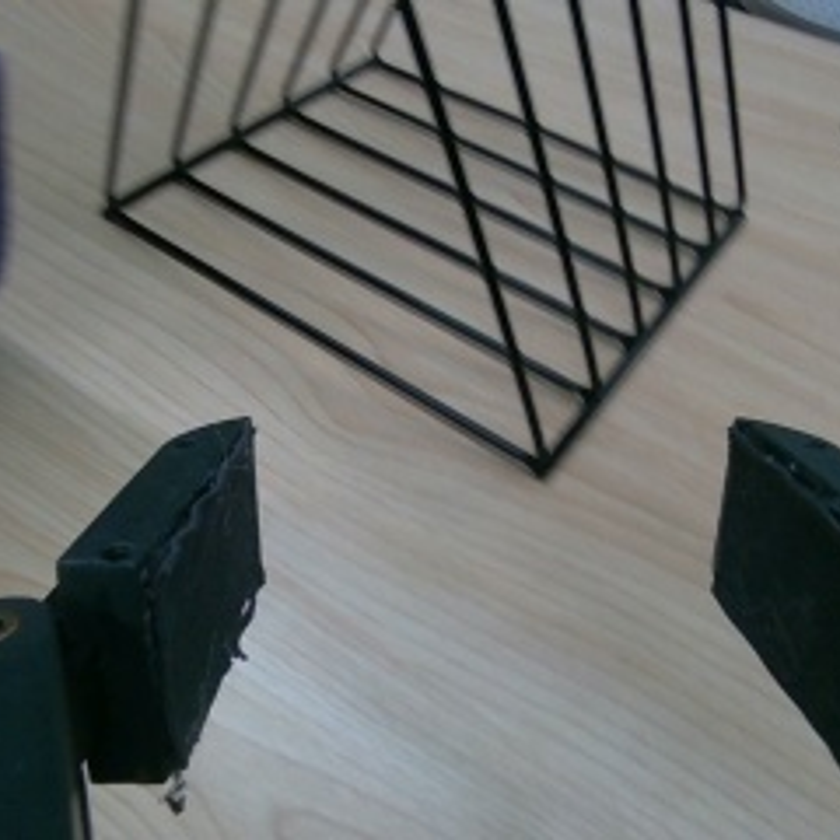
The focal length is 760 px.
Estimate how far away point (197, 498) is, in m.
0.068
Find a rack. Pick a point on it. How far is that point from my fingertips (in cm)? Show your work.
Where the fingertips would meet: at (485, 463), depth: about 11.2 cm
Rack: at (456, 285), depth: about 26.9 cm
Forward = object depth - fingertip depth = 26.9 - 11.2 = 15.7 cm
Right of the fingertips: about 0.2 cm
Down from the fingertips: about -5.4 cm
Straight-line distance = sqrt(forward^2 + right^2 + down^2) = sqrt(15.7^2 + 0.2^2 + (-5.4)^2) = 16.6 cm
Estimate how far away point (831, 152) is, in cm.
34.1
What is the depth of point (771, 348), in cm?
25.9
